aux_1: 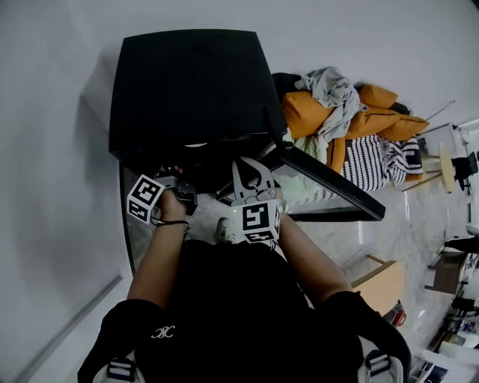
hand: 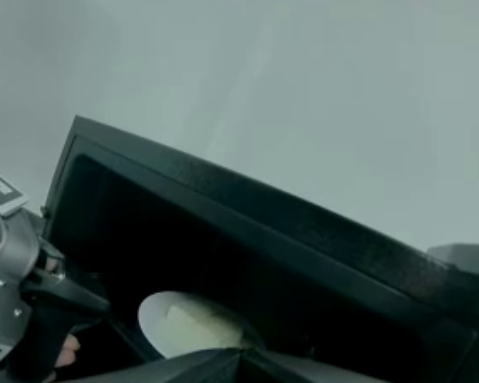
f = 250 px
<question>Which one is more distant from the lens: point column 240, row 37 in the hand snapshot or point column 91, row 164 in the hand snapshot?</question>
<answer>The farther one is point column 240, row 37 in the hand snapshot.</answer>
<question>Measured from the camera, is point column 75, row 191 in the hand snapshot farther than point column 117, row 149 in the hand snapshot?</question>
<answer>yes</answer>
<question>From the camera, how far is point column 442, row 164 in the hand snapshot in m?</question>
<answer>Its depth is about 0.463 metres.</answer>
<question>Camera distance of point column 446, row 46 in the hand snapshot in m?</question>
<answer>It's roughly 0.503 metres from the lens.</answer>
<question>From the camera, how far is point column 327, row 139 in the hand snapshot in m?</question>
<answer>0.589 metres.</answer>
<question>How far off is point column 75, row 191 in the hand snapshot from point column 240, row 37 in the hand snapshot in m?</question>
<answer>Roughly 0.744 metres in a straight line.</answer>
